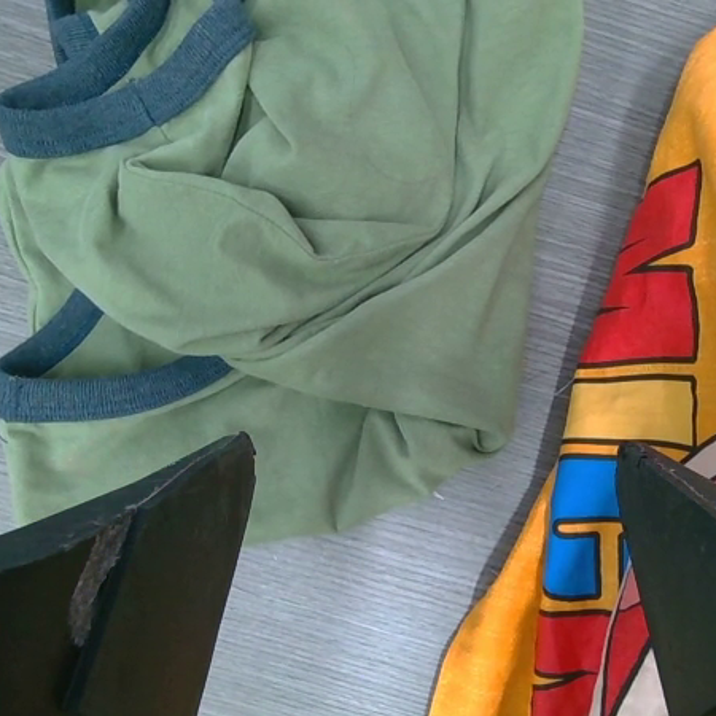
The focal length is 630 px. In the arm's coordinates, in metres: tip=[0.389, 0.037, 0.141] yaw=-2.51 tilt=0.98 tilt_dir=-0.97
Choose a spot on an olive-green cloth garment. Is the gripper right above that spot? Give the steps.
Olive-green cloth garment: at (266, 202)
Going straight down, the gripper lands at: (422, 451)
Offset right in the picture ≈ -0.056 m
Offset up in the picture ≈ 0.087 m
Picture right, in the arm's axes = (cos(yaw), sin(yaw)) = (cos(-2.51), sin(-2.51)) = (-0.807, -0.590)
Picture up, in the arm's axes = (-sin(yaw), cos(yaw)) = (0.590, -0.807)
Move = offset right * picture right + offset up * picture up = -0.056 * (-0.807, -0.590) + 0.087 * (0.590, -0.807) = (0.097, -0.037) m
New position = tip + move = (0.389, 0.037) + (0.097, -0.037) = (0.486, 0.000) m
Distance to move = sqrt(0.097^2 + (-0.037)^2) = 0.104 m
Lined up (within 0.02 m)? 0.104 >= 0.02, so no
